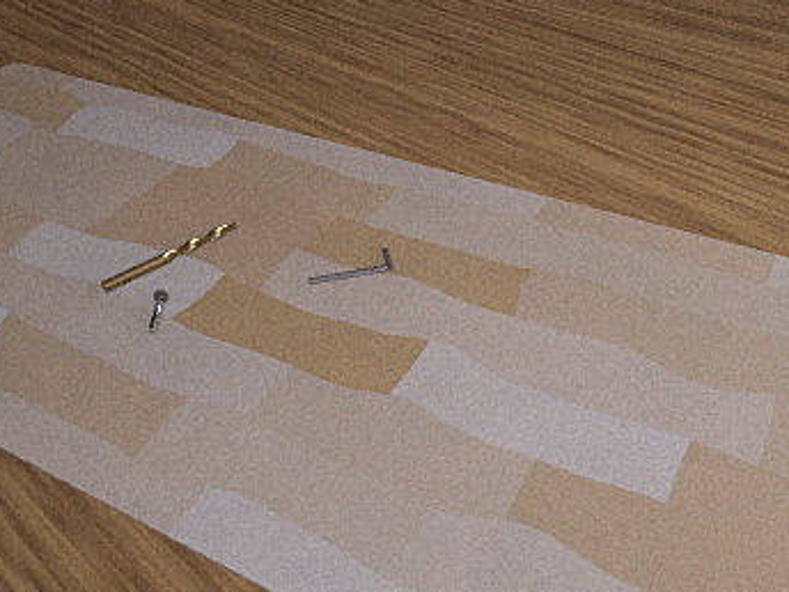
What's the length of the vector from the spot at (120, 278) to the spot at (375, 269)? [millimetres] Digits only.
128

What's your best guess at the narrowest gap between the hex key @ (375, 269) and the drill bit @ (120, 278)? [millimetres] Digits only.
60

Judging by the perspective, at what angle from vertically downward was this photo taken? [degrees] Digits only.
48

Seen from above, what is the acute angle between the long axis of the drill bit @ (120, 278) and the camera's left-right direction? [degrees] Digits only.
38

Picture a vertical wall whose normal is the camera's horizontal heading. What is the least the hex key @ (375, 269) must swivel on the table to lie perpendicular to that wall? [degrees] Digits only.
83

